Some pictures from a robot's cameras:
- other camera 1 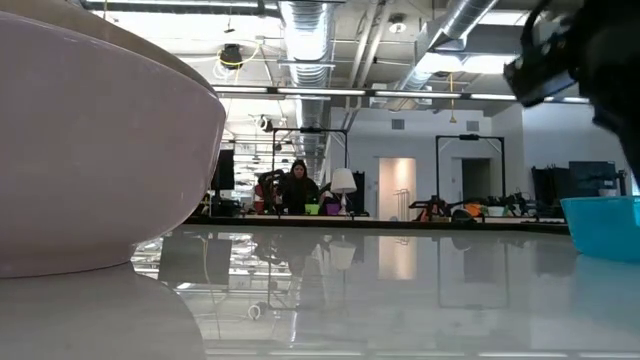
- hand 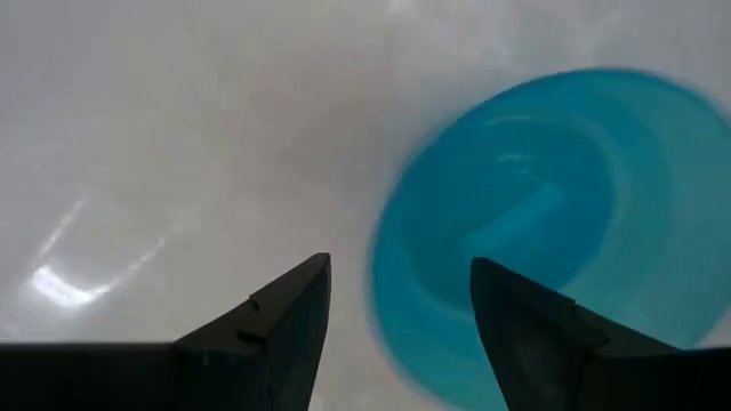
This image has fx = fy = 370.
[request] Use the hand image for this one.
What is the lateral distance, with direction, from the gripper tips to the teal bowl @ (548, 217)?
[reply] Probably 5.5 cm to the right.
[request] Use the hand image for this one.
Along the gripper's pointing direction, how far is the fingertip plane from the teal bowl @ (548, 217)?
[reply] About 2.7 cm along the axis.
